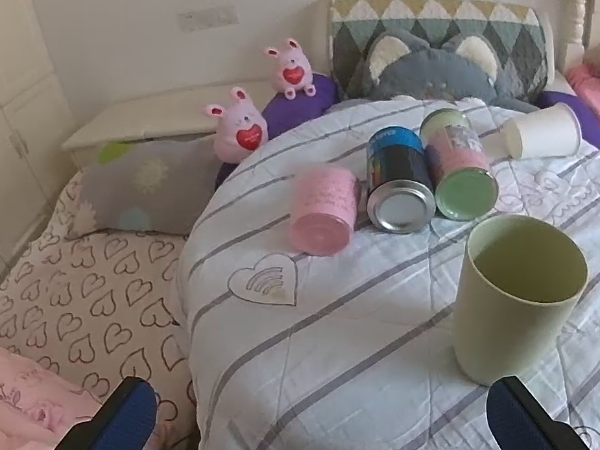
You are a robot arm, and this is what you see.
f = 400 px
toward the pale green cup at (523,273), the camera-relative depth direction for the white paper cup at (549,132): closer
Answer: to be horizontally centred in the photo, the white paper cup at (549,132) moves left.
Measured against the pink can at (325,194), the white paper cup at (549,132) falls to the right in the image.
In this picture, the pink can at (325,194) is positioned, with respect to the pink-green can at (466,185), to the left.
For the pale green cup at (523,273) to be centred across the width of the image, it must move to the left.
The vertical direction in the picture that takes the pale green cup at (523,273) to the white paper cup at (549,132) is up.
Looking at the image, the pink can at (325,194) is positioned relative to the pale green cup at (523,273) in this vertical direction: up.
